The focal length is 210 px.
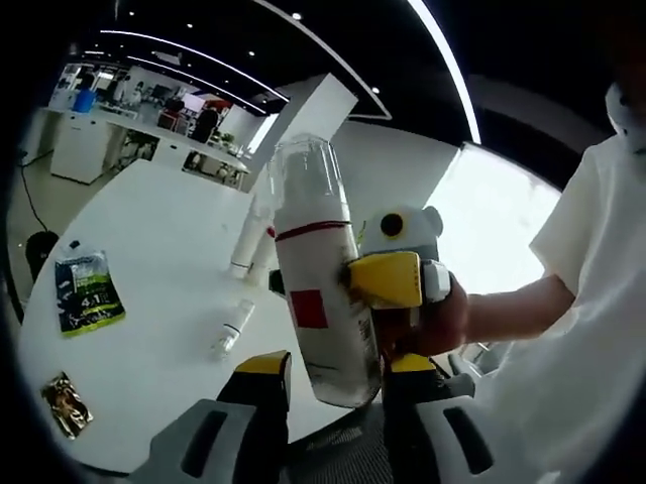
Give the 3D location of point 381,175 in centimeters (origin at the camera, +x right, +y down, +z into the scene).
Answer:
(75.3, -122.1, 312.1)

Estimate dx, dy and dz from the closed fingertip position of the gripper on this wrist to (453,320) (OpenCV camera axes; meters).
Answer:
(0.119, 0.013, 0.051)

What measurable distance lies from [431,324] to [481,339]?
8.6cm

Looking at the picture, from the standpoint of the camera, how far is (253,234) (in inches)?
15.44

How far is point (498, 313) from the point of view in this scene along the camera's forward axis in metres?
0.18

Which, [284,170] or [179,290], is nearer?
[284,170]

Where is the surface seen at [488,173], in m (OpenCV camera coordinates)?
(2.098, -1.085, 2.171)

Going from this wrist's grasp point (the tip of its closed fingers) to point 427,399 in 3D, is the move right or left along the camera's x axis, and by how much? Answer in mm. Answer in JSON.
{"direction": "right", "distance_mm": 38}

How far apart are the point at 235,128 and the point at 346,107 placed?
11.086ft

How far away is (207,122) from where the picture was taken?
306.9 centimetres

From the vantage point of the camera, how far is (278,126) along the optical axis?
2646mm

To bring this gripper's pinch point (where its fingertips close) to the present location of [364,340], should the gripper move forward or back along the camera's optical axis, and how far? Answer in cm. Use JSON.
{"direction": "back", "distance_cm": 4.3}

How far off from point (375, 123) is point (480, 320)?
4.05m

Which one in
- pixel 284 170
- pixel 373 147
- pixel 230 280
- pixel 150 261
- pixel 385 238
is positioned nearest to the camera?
pixel 284 170

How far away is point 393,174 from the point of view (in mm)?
3011

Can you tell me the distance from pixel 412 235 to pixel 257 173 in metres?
2.89

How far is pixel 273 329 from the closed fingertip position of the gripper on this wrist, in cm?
26.2

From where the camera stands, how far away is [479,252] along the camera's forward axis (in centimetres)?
214.2

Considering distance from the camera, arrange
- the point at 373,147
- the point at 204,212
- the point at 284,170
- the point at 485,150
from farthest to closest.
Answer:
the point at 373,147 > the point at 485,150 > the point at 204,212 > the point at 284,170

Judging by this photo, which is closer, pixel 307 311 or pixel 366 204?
pixel 307 311

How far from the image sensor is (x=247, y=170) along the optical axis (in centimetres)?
228.9

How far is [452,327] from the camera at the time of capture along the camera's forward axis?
17.5cm

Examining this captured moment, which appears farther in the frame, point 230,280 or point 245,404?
point 230,280

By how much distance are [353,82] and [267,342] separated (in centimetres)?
356.2

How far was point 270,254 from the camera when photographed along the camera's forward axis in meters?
0.42

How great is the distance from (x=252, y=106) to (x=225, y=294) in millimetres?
6013

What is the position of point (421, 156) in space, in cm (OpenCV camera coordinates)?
(133.8, -147.1, 278.7)
